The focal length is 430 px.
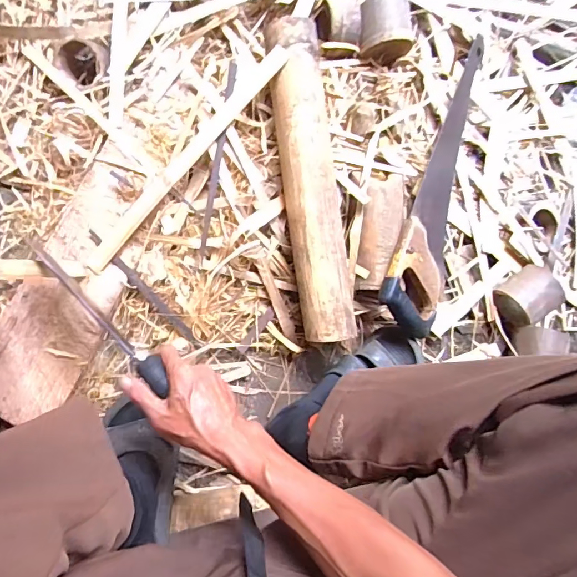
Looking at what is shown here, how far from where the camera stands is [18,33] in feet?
2.041

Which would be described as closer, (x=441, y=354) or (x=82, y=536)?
(x=82, y=536)

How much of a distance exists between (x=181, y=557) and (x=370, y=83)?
692mm

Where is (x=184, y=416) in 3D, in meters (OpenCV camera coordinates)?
(-0.102, 0.125, 0.420)

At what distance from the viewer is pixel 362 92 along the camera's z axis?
0.699 m

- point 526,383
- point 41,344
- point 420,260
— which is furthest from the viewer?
point 420,260

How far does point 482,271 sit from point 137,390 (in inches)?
21.67

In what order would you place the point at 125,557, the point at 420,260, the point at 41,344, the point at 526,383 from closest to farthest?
the point at 125,557 → the point at 526,383 → the point at 41,344 → the point at 420,260

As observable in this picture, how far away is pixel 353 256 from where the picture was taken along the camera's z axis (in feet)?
2.111

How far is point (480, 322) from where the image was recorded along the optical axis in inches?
27.54

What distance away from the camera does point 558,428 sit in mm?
329

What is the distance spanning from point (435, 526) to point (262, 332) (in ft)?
1.194

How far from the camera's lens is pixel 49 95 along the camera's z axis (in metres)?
0.626

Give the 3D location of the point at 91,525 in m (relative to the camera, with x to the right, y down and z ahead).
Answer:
(-0.145, 0.174, 0.316)

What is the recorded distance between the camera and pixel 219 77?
637 millimetres

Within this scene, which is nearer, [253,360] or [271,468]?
[271,468]

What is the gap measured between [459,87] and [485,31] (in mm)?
122

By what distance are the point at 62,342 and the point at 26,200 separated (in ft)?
0.684

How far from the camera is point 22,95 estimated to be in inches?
24.44

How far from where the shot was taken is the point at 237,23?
660mm

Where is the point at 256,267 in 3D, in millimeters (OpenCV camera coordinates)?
(-47, -31, 621)

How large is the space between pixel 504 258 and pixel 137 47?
655 millimetres

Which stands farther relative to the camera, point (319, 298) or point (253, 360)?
point (253, 360)
